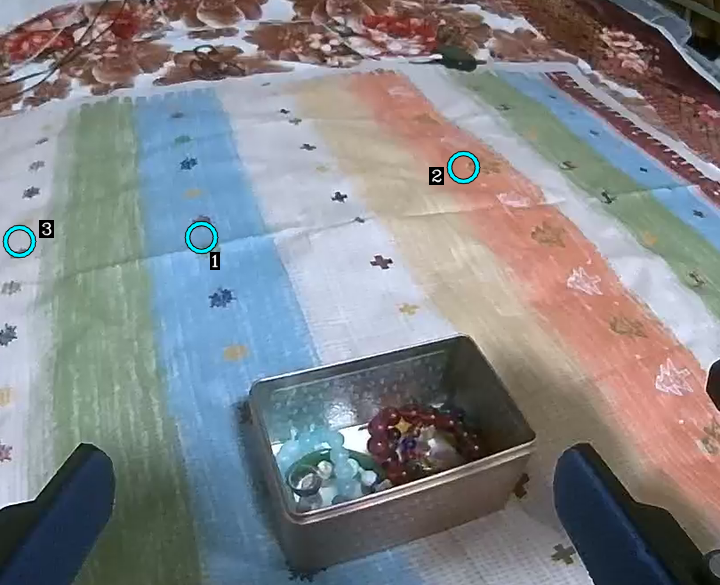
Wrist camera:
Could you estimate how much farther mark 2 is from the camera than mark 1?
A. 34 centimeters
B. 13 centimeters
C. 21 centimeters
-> B
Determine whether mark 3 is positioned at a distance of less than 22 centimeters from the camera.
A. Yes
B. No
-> B
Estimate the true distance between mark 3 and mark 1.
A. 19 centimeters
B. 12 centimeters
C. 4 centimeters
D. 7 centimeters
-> A
